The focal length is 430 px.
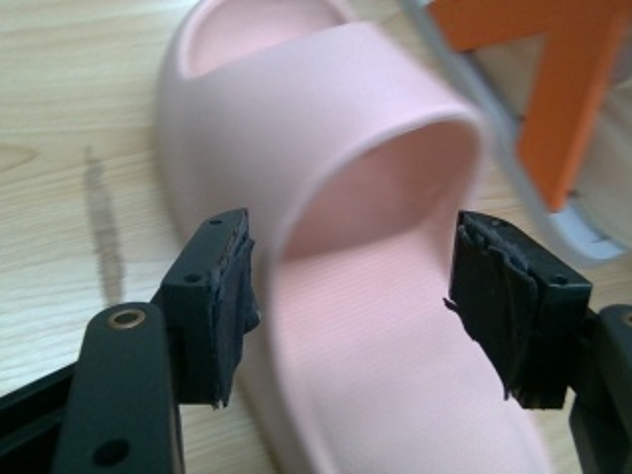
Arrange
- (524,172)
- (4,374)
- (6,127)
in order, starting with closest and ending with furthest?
(4,374) < (6,127) < (524,172)

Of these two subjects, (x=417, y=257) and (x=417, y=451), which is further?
(x=417, y=257)

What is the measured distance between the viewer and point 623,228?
210 millimetres

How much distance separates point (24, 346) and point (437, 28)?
0.26 metres

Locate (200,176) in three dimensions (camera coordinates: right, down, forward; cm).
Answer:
(-4.3, -2.2, 16.0)

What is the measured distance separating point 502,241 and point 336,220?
4.08 inches

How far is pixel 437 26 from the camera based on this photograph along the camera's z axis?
252mm

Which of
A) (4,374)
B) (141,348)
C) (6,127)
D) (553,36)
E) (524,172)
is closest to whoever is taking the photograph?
(141,348)

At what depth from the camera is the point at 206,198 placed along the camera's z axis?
15.7cm

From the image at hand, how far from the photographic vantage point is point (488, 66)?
0.24 metres

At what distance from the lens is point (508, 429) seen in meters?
0.17

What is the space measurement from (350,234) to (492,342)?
104mm

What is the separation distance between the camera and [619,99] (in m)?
0.20

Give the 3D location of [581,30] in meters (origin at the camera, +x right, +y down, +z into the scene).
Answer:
(0.112, -0.087, 0.181)

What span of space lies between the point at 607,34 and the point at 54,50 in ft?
0.78

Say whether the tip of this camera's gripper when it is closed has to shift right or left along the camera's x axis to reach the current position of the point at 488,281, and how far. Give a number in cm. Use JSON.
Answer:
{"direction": "right", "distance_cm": 2.8}

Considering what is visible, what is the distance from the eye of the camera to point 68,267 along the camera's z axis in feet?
0.51

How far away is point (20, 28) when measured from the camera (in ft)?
0.63

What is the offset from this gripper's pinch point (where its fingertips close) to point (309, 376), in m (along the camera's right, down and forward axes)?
(-0.011, 0.050, 0.048)

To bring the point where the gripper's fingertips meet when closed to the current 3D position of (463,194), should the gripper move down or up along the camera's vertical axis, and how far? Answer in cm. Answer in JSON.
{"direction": "up", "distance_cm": 2.1}

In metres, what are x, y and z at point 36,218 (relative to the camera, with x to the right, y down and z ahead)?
(-0.106, -0.007, 0.160)

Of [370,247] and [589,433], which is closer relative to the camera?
[589,433]

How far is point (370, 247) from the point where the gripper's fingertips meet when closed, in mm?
78

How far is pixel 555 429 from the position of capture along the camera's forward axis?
0.597 feet

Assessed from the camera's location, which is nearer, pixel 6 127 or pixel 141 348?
pixel 141 348

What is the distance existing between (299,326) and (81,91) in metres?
0.14
